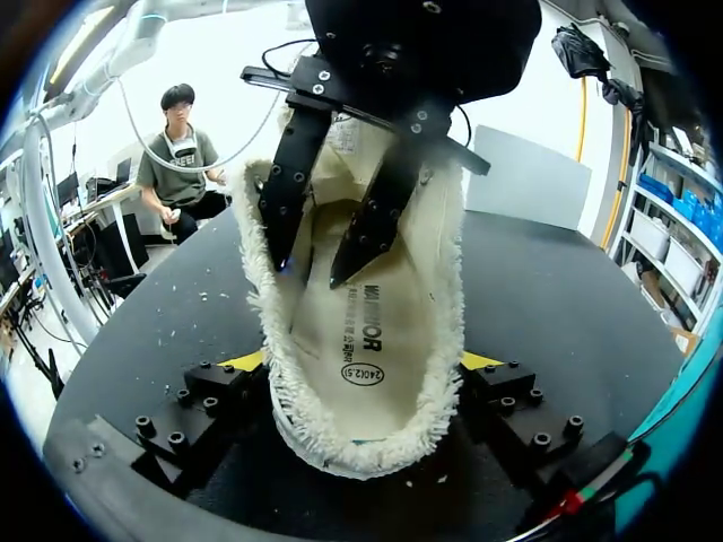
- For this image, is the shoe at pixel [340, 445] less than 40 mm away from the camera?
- no
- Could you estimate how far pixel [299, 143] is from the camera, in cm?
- Maybe 10.4 cm.
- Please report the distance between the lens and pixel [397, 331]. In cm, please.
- It's roughly 11.3 cm from the lens.
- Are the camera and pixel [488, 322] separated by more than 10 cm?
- yes
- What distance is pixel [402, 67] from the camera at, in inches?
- About 3.1 in.
